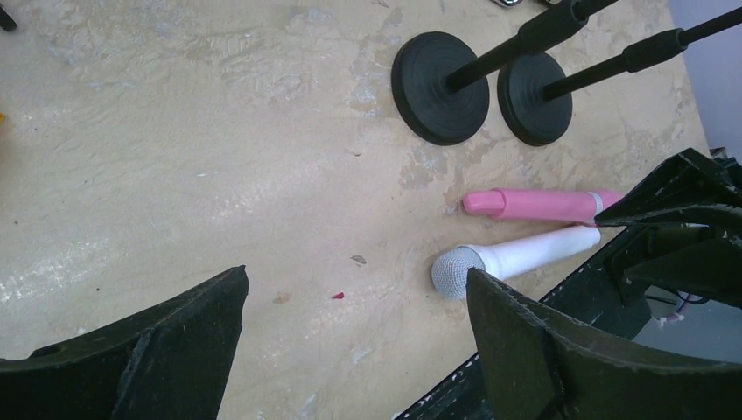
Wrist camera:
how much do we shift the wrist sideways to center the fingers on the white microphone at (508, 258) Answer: Close to 13.1 cm to the right.
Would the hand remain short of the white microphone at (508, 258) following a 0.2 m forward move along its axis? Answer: nope
